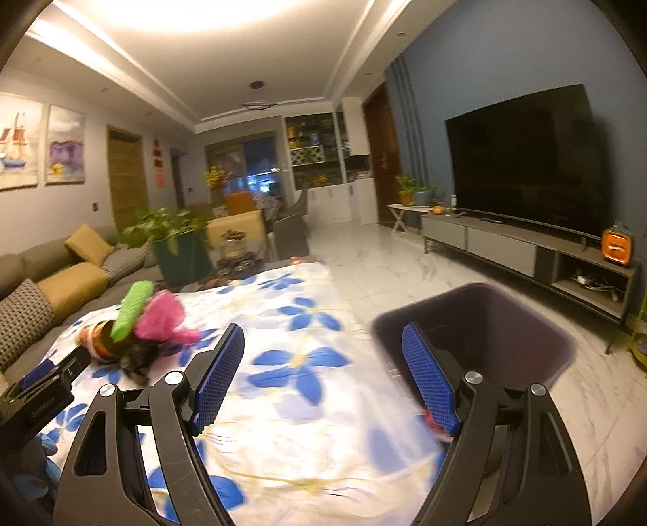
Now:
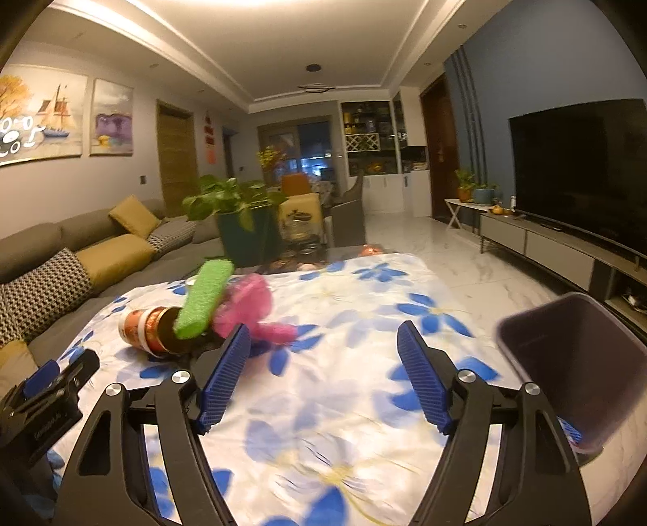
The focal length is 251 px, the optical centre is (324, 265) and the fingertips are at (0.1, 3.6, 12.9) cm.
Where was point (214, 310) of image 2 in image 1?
[135, 319]
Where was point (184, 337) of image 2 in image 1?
[116, 341]
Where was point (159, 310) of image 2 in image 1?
[101, 323]
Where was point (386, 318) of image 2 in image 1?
[265, 319]
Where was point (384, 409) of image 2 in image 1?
[240, 386]
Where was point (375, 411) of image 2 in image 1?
[235, 387]
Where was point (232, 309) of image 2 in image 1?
[148, 319]
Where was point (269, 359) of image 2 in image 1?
[180, 356]
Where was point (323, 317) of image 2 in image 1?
[222, 322]
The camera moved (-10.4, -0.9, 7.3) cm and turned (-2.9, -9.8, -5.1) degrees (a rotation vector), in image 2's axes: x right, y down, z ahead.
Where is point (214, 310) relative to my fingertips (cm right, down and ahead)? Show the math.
In image 1: (135, 319)
Lens distortion: too large to triangulate
Depth ≈ 24.6 cm
Right of the camera ≈ -11.7 cm
Down from the camera ≈ 4.8 cm
From the fingertips = (right, down, depth) - fingertips = (-11.7, 4.8, 24.6) - (0.1, 3.6, 12.9) = (-11.8, 1.2, 11.7) cm
Would closing now pinch that exact spot? no
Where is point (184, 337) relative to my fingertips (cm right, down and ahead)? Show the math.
In image 1: (116, 341)
Lens distortion: too large to triangulate
Depth ≈ 23.6 cm
Right of the camera ≈ -15.3 cm
Down from the camera ≈ 7.9 cm
From the fingertips = (right, down, depth) - fingertips = (-15.3, 7.9, 23.6) - (0.1, 3.6, 12.9) = (-15.4, 4.3, 10.7) cm
Would closing now pinch that exact spot? no
